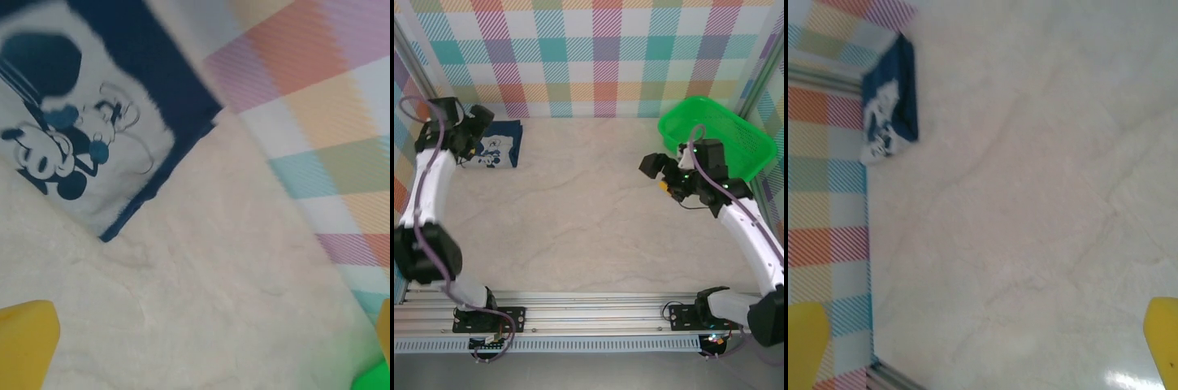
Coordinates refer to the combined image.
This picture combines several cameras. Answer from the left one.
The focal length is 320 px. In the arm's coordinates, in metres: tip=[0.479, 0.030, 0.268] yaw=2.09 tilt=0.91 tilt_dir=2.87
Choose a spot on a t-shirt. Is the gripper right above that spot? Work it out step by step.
T-shirt: pixel (73, 122)
Spot straight below the gripper: (25, 267)
Error right in the image ≈ 0.021 m
Error up in the image ≈ 0.124 m
Image right, in the arm's axes = (cos(yaw), sin(yaw)) = (cos(2.09), sin(2.09)) = (-0.496, 0.868)
Image up, in the arm's axes = (-sin(yaw), cos(yaw)) = (-0.868, -0.496)
Move = error right × image right + error up × image up = 0.021 × (-0.496, 0.868) + 0.124 × (-0.868, -0.496) = (-0.118, -0.043) m
Goal = tip + move = (0.479, 0.030) + (-0.118, -0.043) = (0.361, -0.013) m
Length of the move = √((-0.118)² + (-0.043)²) = 0.126 m
Lined up (within 0.02 m)? 0.126 ≥ 0.02, so no
